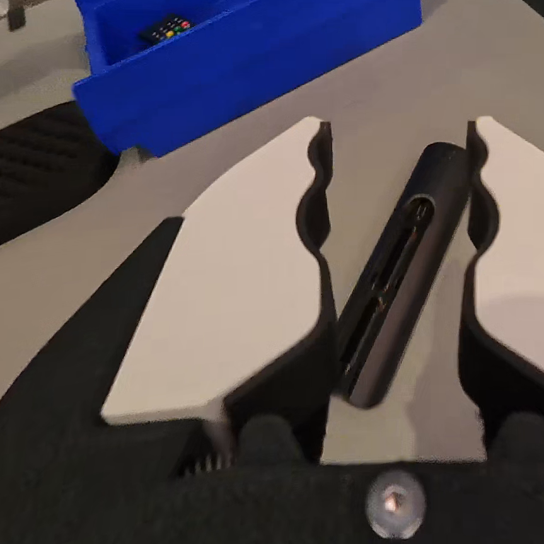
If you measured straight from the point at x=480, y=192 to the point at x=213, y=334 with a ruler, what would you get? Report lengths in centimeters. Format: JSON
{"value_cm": 5.4}
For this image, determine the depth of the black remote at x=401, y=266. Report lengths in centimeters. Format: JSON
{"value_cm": 31.1}
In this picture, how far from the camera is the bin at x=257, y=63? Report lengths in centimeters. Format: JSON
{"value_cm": 39.8}
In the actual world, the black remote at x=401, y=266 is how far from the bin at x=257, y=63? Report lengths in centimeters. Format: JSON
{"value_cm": 20.8}
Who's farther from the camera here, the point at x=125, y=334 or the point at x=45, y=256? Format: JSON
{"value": "point at x=45, y=256"}
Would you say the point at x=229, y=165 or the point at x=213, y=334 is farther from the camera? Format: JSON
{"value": "point at x=229, y=165"}
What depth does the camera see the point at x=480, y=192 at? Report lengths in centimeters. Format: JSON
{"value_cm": 9.3}
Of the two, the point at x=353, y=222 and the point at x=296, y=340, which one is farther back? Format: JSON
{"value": "point at x=353, y=222"}
